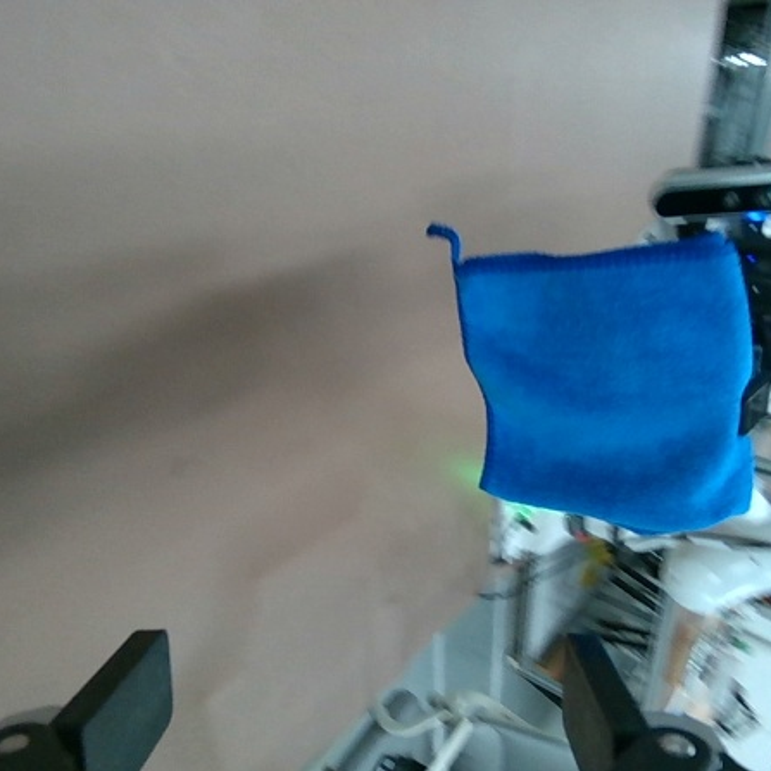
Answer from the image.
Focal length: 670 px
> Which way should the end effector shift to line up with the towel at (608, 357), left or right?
That's right.
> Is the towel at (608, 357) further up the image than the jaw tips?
Yes.
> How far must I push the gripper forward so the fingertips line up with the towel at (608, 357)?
The towel at (608, 357): 18.7 centimetres.
